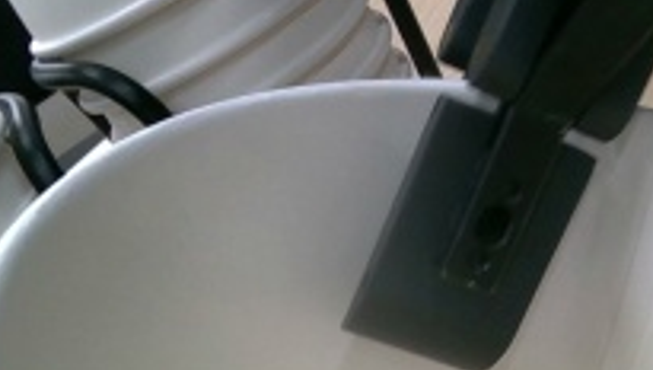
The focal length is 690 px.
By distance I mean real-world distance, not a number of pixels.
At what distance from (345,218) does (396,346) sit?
0.062 ft

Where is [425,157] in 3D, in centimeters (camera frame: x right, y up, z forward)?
(1.2, 0.3, 8.5)

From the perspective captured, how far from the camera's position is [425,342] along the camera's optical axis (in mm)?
92

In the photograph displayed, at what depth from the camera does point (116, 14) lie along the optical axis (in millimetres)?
164

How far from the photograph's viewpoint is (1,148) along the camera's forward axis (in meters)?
0.156

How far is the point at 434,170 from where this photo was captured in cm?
8.5

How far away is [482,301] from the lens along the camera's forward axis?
90 mm

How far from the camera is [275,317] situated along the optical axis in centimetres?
9.5

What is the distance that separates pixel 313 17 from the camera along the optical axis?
180 mm

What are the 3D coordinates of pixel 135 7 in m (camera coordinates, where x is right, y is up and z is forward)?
(-0.043, 0.041, 0.162)

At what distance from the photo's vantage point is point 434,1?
434 millimetres

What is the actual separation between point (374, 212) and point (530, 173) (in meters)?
0.024

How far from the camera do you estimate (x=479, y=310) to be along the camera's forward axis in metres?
0.090

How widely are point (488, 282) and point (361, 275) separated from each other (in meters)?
0.018

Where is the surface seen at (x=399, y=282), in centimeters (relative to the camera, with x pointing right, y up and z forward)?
(1.0, -1.3, 9.0)
